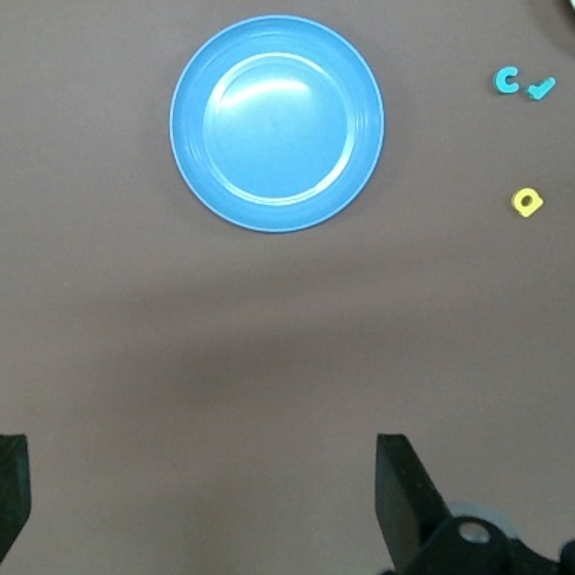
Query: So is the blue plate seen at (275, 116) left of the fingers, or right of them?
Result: right
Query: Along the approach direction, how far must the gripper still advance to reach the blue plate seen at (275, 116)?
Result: 16.1 in
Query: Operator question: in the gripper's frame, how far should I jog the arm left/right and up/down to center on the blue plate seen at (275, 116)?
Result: right: 1.6 in, then up: 5.1 in
